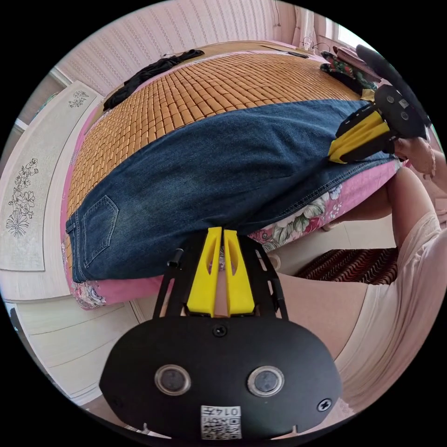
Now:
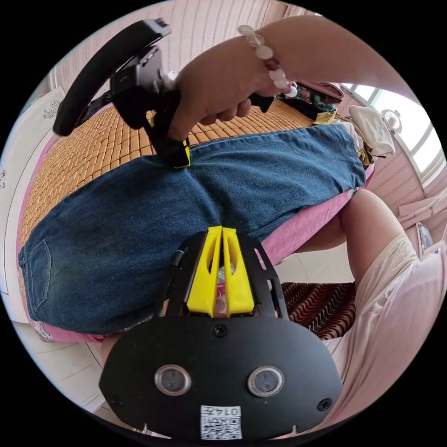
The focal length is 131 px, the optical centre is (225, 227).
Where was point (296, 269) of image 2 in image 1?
[342, 239]
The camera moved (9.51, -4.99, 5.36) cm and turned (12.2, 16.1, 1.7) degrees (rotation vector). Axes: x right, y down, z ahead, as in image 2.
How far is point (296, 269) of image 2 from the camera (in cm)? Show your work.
Match in image 1: (342, 239)
Lens distortion: too large to triangulate
Estimated depth: about 67.8 cm
